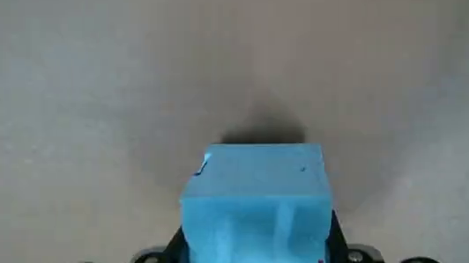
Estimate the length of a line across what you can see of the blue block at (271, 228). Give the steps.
Real size ≈ 5.4 cm
Edge pixels: (182, 228), (329, 228)
Size in the image = 329 - 182 = 147 px
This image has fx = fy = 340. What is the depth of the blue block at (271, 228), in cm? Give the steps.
Depth = focal length × real size / size in the image = 340 × 5.4 / 147 = 12.5 cm
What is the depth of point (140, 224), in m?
0.201
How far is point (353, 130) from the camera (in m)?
0.193
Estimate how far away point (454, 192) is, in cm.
20.5
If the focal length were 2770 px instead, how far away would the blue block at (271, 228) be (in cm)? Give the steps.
Depth = focal length × real size / size in the image = 2770 × 5.4 / 147 = 101.8 cm
